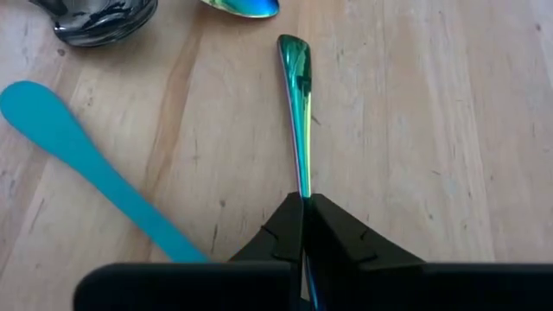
- Which side of the gripper, left or right, faces toward the teal spoon seen at (95, 168) in the camera image?
A: right
B: left
- B
- If the robot finishes with the teal spoon seen at (95, 168) and moves on to the green metal spoon seen at (296, 103), is its sideways motion in the image to the left or right?
A: right
B: left
- A
- Reading the picture upward from its lower edge, which comes last, the teal spoon seen at (95, 168) or the green metal spoon seen at (296, 103)?
A: the green metal spoon
B: the teal spoon
- A
